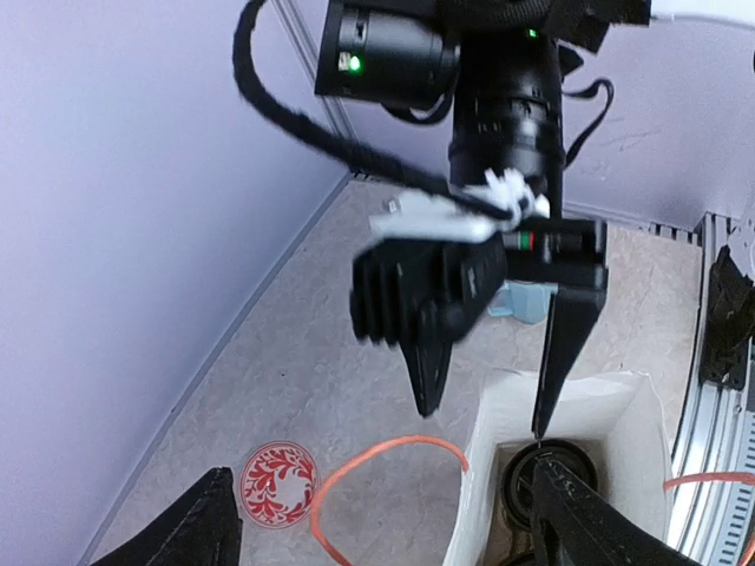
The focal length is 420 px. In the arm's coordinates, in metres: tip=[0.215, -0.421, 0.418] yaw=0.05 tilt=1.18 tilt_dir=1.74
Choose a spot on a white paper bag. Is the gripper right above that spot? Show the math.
White paper bag: at (609, 413)
Spot straight below the gripper: (484, 552)
Offset right in the picture ≈ 0.133 m
Offset up in the picture ≈ 0.095 m
Picture right, in the arm's axes = (cos(yaw), sin(yaw)) = (cos(0.05), sin(0.05)) = (0.999, 0.050)
Picture up, in the arm's axes = (-sin(yaw), cos(yaw)) = (-0.050, 0.999)
Move = offset right * picture right + offset up * picture up = 0.133 * (0.999, 0.050) + 0.095 * (-0.050, 0.999) = (0.128, 0.102) m
Goal = tip + move = (0.215, -0.421) + (0.128, 0.102) = (0.343, -0.319) m
Distance to move = sqrt(0.128^2 + 0.102^2) = 0.164 m
Lined up (within 0.02 m)? 0.164 >= 0.02, so no
